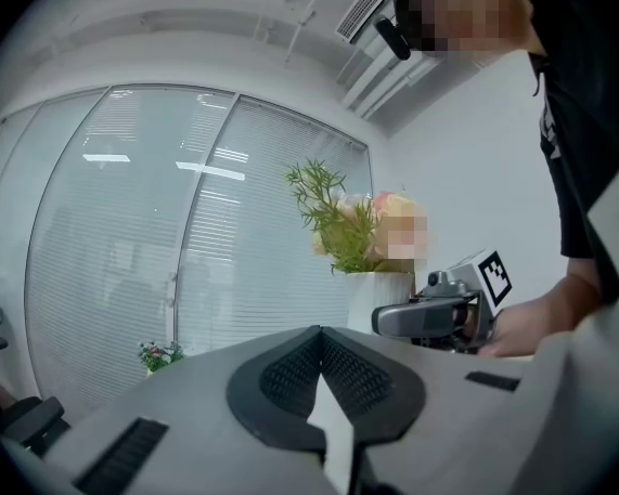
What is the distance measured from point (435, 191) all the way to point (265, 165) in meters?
1.100

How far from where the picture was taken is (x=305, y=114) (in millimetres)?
1001

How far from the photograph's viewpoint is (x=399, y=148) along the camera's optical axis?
3.986 feet

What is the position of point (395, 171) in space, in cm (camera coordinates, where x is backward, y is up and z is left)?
(-123.9, 66.5, -73.8)

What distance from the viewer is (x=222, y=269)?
67.3 centimetres

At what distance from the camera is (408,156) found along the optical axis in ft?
3.687

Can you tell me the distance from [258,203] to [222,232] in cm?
22.5

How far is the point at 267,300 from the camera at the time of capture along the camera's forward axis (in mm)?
721

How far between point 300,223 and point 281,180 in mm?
269

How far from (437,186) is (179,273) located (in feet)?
5.015

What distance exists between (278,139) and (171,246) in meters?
0.834

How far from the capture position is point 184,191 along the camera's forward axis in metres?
0.642

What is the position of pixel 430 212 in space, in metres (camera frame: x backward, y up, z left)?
(-0.915, 0.233, -0.805)

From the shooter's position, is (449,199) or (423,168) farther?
(423,168)

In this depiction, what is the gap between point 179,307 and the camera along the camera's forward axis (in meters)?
0.569

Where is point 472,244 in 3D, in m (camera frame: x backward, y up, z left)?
(-0.660, 0.018, -0.887)

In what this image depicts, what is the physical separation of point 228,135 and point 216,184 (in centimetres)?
33.4

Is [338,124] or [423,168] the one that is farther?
[338,124]

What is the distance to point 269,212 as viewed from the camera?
2.633ft

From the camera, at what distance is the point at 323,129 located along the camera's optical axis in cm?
107.6

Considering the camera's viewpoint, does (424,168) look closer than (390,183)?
Yes
